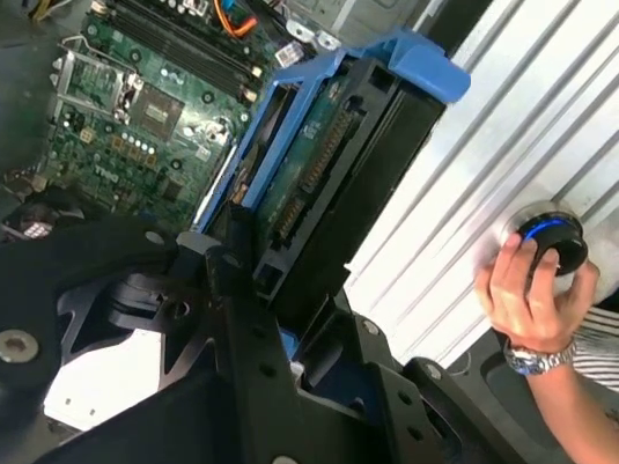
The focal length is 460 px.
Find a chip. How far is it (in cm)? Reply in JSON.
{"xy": [157, 110], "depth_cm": 44.0}
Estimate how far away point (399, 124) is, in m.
0.108
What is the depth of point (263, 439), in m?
0.066
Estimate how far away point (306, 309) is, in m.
0.127
